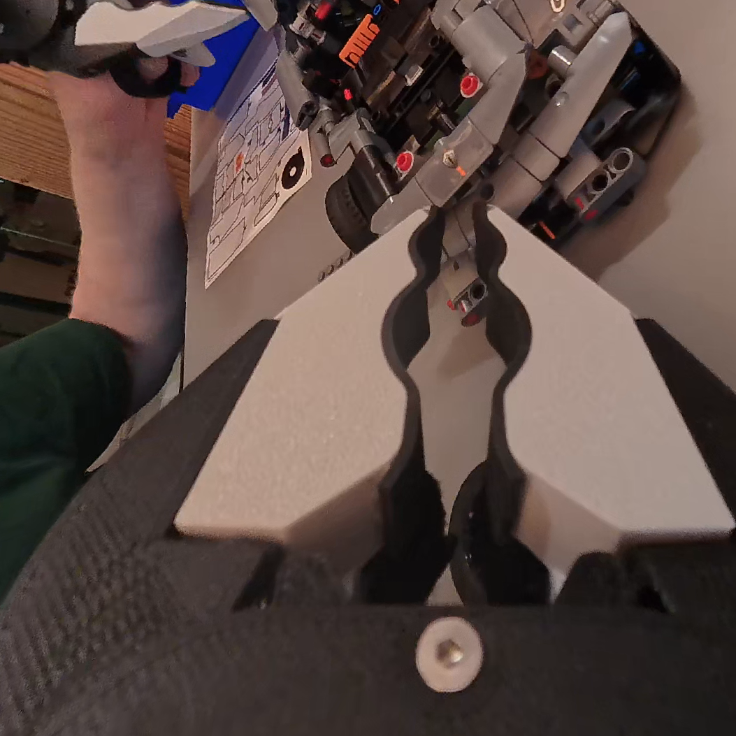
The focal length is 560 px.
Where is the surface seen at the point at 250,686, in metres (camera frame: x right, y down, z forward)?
(-0.009, 0.025, 0.055)

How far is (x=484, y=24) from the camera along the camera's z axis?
0.450 ft

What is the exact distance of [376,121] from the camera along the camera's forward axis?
18.4 cm

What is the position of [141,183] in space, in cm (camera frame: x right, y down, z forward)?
(-18.2, -15.9, 47.8)

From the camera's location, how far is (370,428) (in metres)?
0.079

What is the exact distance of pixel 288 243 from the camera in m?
0.339

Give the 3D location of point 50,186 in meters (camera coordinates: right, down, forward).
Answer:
(-0.427, -0.263, 0.820)

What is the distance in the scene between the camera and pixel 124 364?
52.2 cm

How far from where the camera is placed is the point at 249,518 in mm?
71

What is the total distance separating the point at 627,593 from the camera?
0.199ft

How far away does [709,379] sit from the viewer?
0.078 meters

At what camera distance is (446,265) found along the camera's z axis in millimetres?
179
